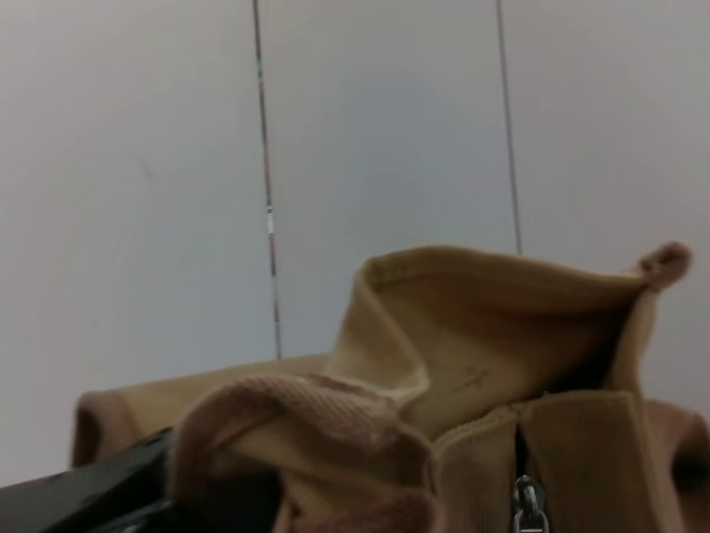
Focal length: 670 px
Range to the spot at pixel (291, 214)? Roughly is fine.

33 inches or so.

Give me the depth of the spot at pixel (477, 187). Roughly is fine.

25 inches, roughly.

How far is the spot at pixel (509, 41) to the spot at pixel (291, 214)? Roughly is fine.

About 14 inches, straight-line.

